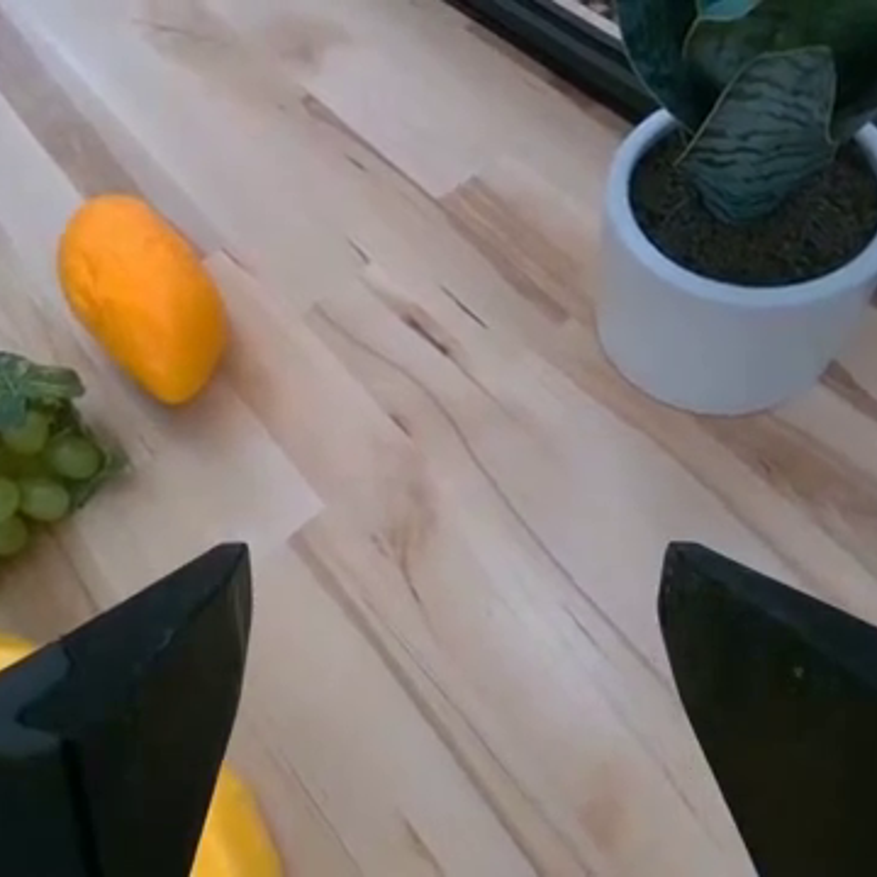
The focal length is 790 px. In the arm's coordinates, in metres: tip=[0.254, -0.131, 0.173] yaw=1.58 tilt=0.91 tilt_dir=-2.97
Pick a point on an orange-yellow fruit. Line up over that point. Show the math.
Orange-yellow fruit: pixel (142, 293)
Going straight down, the gripper lands at: (526, 774)
Error right in the picture ≈ -0.135 m
Error up in the picture ≈ 0.173 m
Picture right, in the arm's axes = (cos(yaw), sin(yaw)) = (cos(1.58), sin(1.58)) = (-0.009, 1.000)
Picture up, in the arm's axes = (-sin(yaw), cos(yaw)) = (-1.000, -0.009)
Move = error right · picture right + error up · picture up = -0.135 · (-0.009, 1.000) + 0.173 · (-1.000, -0.009) = (-0.172, -0.137) m
Goal = tip + move = (0.254, -0.131) + (-0.172, -0.137) = (0.082, -0.268) m
Length of the move = √((-0.172)² + (-0.137)²) = 0.220 m
Lined up to begin with (within 0.02 m)? 0.220 ≥ 0.02, so no
